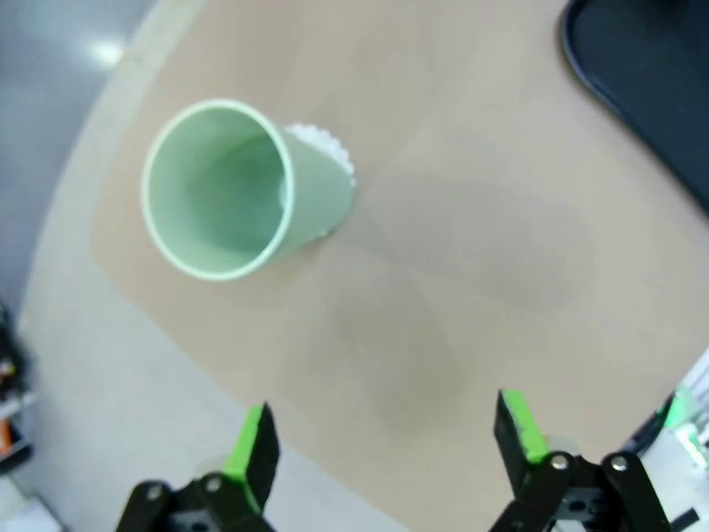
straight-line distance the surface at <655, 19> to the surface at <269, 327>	18.3 inches
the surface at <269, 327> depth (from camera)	14.4 inches
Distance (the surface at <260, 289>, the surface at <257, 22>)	9.9 inches
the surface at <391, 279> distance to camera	13.1 inches
